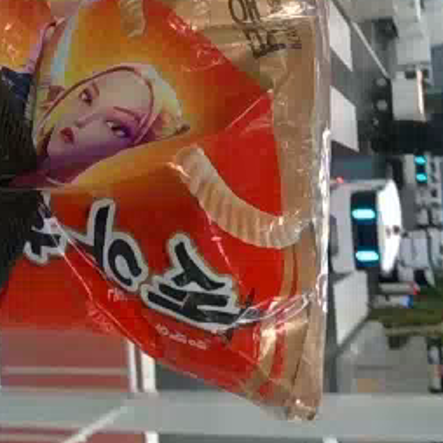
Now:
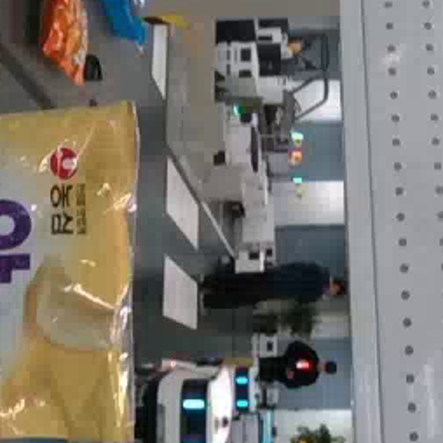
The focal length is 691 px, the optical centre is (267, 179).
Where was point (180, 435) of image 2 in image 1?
[353, 243]
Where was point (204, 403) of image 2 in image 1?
[374, 213]
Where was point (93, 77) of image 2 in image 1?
out of view
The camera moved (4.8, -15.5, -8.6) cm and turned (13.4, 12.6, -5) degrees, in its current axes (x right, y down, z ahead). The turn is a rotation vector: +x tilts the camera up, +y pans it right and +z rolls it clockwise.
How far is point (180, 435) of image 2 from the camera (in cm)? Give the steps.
Match in image 1: (353, 243)
Lens distortion: small
With the camera's turn undone = (353, 243) rotated by (-13.4, -12.6, 5) degrees = (187, 414)
Shift in y = 414 - 435 = -21 px
Pixels from centre = 414 - 179 = 235 px
Depth = (focal length · move down - pixels from centre · move ahead) / shift = (691 · (-15.5) - 235 · (-8.6)) / (-21) = (-10710.5 - (-2021)) / (-21) = -8689.5 / (-21) = 413.8 cm
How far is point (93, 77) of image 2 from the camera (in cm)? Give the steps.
Match in image 1: out of view, so can't triangulate
Estimated depth ≈ 162.9 cm
